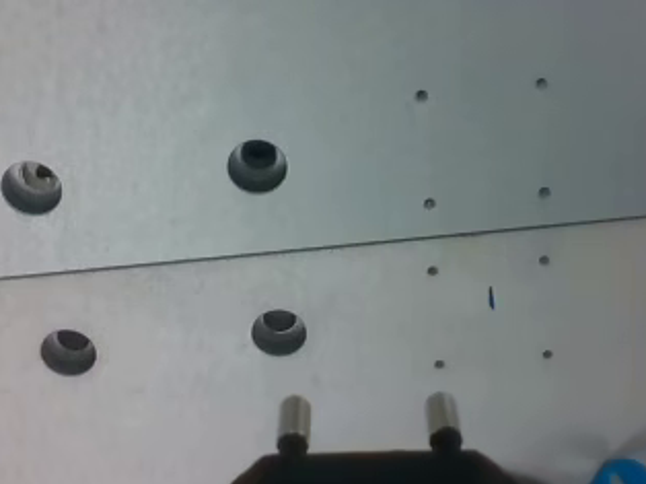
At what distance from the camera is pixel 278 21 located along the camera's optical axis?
0.36m

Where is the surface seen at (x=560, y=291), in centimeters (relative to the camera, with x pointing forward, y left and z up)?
(40.7, -7.8, -1.6)

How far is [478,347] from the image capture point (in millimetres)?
417

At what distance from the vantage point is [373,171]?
0.39 m

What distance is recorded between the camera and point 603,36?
14.40 inches

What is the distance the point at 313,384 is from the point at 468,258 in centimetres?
7.0

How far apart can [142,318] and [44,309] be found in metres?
0.03

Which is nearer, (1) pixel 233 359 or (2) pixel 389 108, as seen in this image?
(2) pixel 389 108

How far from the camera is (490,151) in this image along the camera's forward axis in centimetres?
38.3

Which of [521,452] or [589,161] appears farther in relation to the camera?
[521,452]

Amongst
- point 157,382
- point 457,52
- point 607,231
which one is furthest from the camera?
point 157,382

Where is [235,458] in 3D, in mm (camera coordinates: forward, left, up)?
(440, 31, -76)

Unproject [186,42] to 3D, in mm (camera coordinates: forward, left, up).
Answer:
(368, 40, 59)

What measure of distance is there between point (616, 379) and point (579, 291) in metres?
0.04

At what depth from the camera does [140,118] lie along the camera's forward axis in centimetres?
38.0

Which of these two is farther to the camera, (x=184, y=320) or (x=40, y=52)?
(x=184, y=320)

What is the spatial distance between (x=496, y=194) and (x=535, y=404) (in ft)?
0.27

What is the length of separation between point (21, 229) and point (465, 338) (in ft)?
0.49

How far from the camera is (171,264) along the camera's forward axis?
403mm

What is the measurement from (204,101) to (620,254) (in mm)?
141

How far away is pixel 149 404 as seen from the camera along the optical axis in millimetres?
429

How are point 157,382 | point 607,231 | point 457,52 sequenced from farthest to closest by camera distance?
point 157,382, point 607,231, point 457,52

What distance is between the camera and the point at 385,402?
428 millimetres
